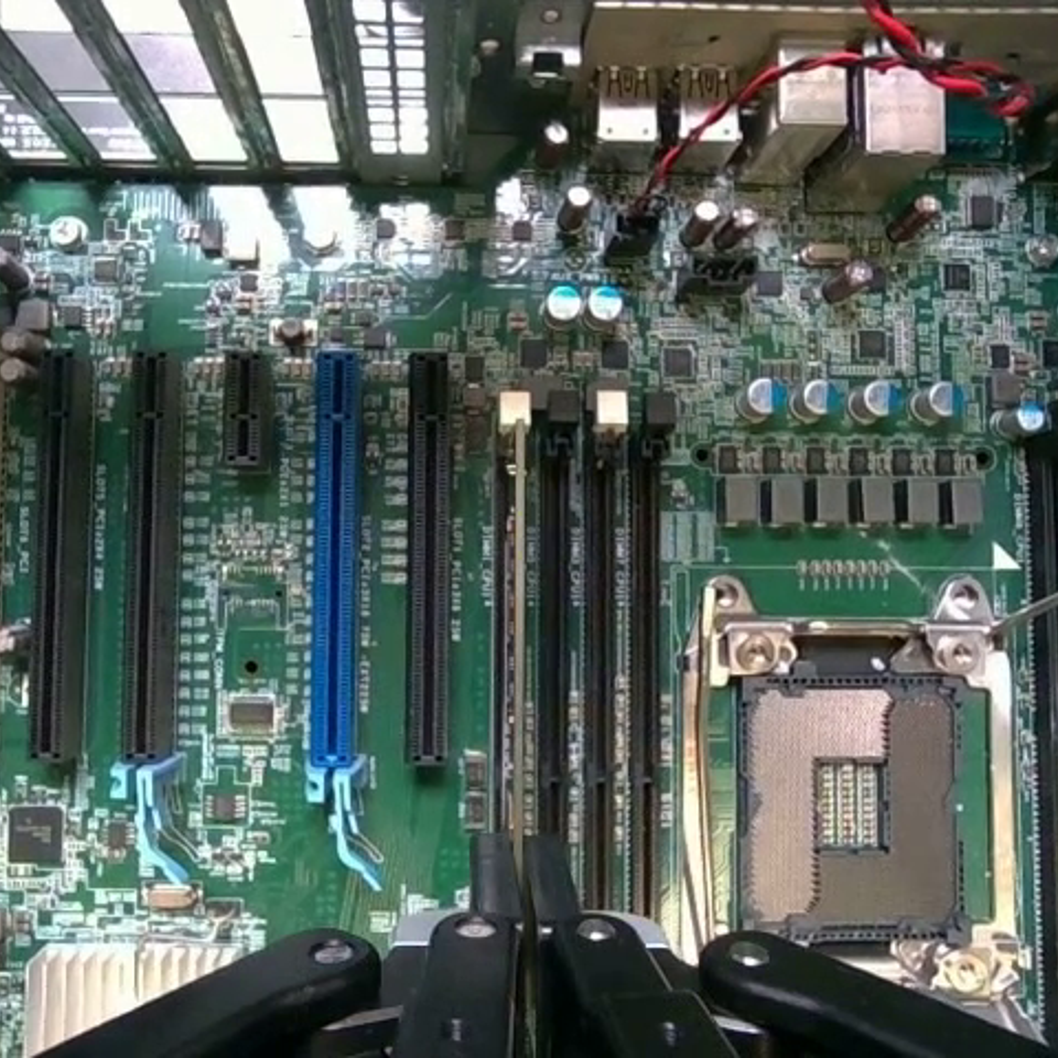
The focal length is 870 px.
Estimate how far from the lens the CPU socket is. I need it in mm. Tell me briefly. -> I'd say 196 millimetres.
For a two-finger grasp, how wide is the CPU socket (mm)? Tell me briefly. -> It measures about 49 millimetres.
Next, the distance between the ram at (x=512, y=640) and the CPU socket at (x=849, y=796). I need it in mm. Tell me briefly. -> Looks like 85 millimetres.
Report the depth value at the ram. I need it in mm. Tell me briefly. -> I'd estimate 197 millimetres.
